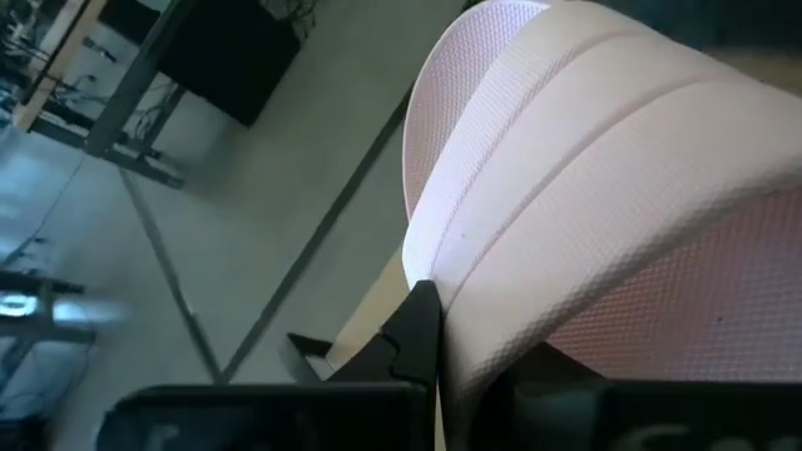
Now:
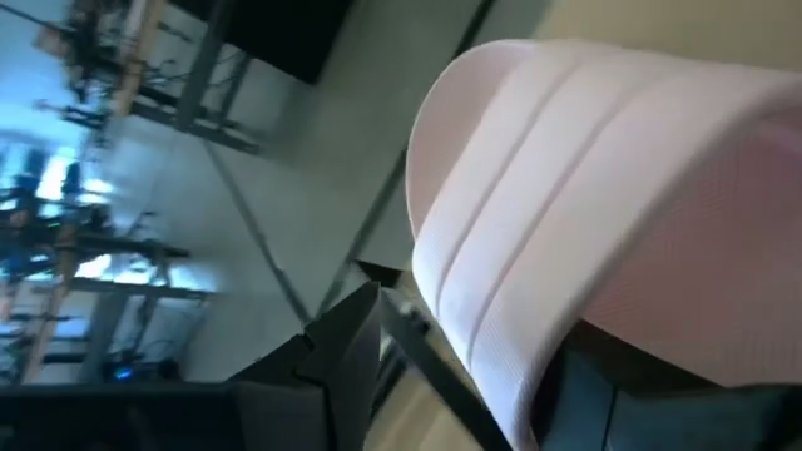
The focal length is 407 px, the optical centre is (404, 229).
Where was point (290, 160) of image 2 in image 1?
[215, 199]
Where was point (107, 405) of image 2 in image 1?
on the gripper
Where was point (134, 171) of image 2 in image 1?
[26, 191]
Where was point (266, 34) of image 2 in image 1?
[204, 70]
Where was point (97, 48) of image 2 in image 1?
[3, 56]
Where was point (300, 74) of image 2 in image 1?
[235, 113]
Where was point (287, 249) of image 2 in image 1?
[202, 293]
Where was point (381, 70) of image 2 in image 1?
[320, 121]
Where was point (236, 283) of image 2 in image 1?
[136, 327]
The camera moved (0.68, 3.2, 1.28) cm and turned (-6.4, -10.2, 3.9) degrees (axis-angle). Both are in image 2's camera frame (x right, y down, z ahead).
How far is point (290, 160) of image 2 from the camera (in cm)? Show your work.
Match in image 1: (215, 199)
Lens distortion: small
Without the rotation = (215, 199) rotated by (6.4, 10.2, -3.9) degrees = (292, 166)
Disparity in y = 166 - 160 = 6 px, too small to triangulate
Estimated depth: about 244.8 cm
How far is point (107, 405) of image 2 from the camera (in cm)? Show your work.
Match in image 1: it moves with the camera, so can't triangulate
Estimated depth: about 3.4 cm
